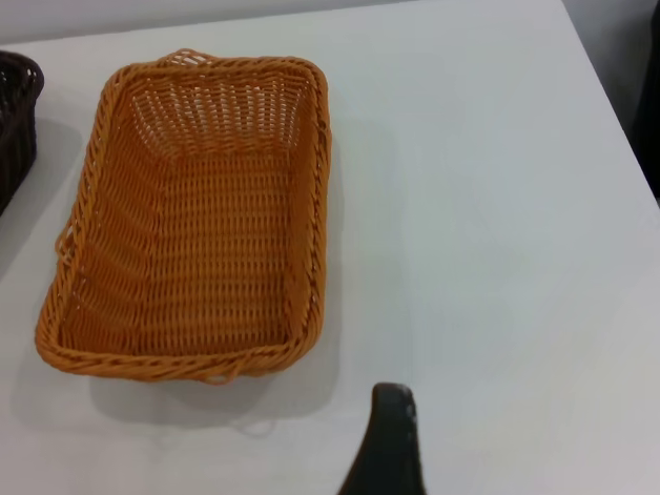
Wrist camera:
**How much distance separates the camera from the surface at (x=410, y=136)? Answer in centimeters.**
Approx. 61.9 cm

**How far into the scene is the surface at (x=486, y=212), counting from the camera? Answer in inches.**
Approx. 22.3 in

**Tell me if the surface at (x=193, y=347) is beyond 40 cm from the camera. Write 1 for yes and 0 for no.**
1

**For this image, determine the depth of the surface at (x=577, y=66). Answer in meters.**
Approx. 0.659 m

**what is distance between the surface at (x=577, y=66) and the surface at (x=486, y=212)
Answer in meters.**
Approx. 0.213 m

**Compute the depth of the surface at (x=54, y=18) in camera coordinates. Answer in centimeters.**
Approx. 75.9 cm

